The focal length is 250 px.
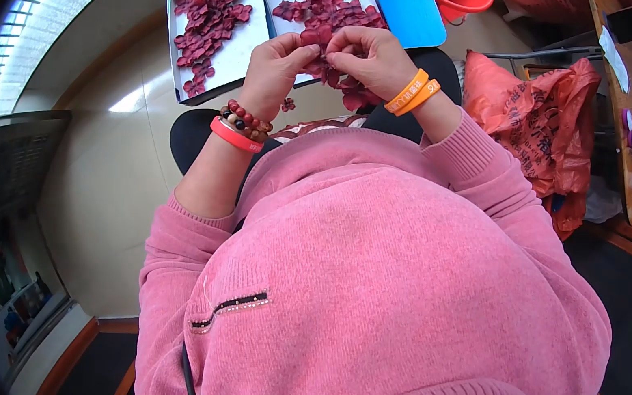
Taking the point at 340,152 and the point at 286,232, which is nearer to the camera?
the point at 286,232

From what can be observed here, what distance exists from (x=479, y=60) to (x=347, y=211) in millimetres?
843

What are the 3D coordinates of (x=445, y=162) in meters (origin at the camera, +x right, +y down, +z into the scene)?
(0.150, -0.042, 0.260)

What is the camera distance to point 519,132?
19.65 inches

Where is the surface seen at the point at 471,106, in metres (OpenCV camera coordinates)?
(0.449, -0.275, 0.593)

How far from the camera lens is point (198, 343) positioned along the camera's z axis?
12.9 cm

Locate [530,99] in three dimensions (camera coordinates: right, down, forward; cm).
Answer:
(56.3, -27.4, 44.0)

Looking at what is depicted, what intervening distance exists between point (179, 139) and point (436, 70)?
60.7 cm

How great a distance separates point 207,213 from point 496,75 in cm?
85.4

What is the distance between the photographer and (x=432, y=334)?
0.398 ft

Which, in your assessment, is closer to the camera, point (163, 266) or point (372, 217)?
point (372, 217)

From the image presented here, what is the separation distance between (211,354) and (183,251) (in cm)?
16.8

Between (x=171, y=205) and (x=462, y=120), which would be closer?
(x=462, y=120)

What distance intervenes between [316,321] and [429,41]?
55.7 cm

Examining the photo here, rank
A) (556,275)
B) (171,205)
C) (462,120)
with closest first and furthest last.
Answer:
(556,275)
(462,120)
(171,205)

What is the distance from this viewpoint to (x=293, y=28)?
413mm

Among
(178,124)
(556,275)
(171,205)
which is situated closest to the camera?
(556,275)

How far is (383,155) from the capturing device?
0.948ft

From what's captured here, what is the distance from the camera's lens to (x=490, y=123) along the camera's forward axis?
0.538m

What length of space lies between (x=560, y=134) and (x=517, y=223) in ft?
1.648

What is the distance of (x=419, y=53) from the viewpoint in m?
0.449

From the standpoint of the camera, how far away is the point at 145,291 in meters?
0.207

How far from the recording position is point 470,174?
24.7 centimetres
